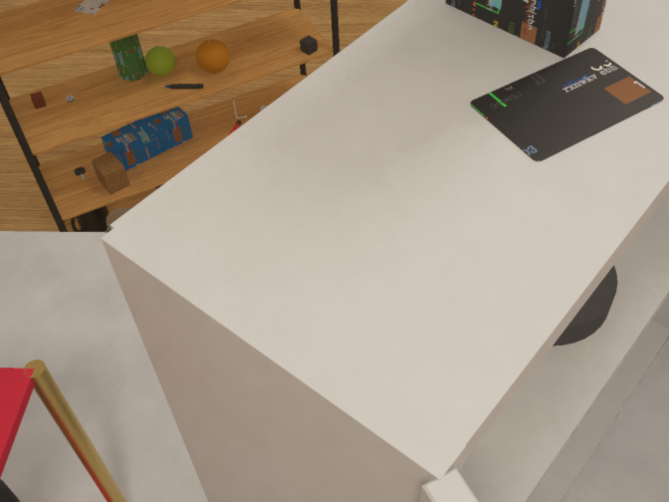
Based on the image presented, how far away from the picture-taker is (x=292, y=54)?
1.997 meters

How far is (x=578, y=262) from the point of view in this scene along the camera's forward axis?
33.3cm

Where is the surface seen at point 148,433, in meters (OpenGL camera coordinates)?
(-0.203, -0.200, -0.868)

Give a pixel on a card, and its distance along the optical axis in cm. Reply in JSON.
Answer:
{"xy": [565, 103], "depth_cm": 40.0}

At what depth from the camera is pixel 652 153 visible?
0.374 meters

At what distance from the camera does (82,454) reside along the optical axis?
688 millimetres

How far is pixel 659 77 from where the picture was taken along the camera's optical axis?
0.412m

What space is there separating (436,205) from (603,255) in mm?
76

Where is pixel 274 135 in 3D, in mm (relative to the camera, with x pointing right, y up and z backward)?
(-30, 57, -394)

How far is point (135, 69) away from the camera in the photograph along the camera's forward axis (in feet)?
6.312

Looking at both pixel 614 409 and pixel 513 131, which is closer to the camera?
pixel 513 131

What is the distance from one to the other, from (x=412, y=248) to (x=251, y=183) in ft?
0.279

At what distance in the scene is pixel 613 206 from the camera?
0.353 metres

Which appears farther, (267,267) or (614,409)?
(614,409)

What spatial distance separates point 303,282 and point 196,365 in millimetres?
81

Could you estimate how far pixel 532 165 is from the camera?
37.2 centimetres

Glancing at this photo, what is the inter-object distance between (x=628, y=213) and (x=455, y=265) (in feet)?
0.278

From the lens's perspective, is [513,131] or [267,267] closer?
[267,267]
